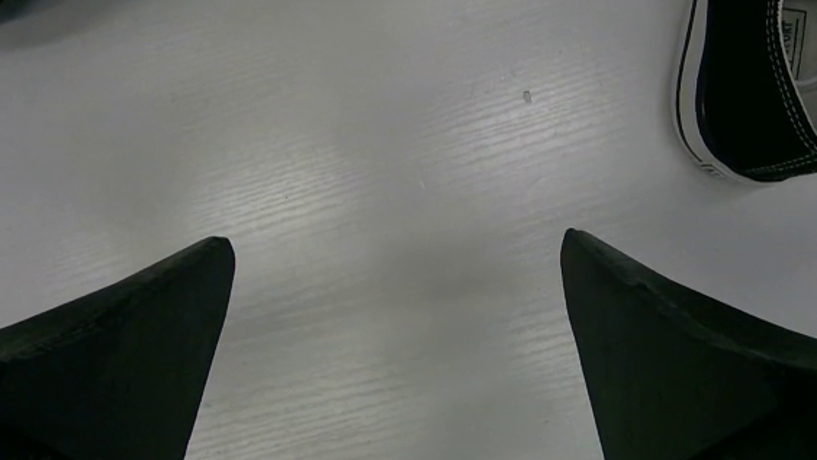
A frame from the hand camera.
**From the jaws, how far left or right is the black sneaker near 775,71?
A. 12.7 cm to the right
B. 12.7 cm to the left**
A. 12.7 cm to the right

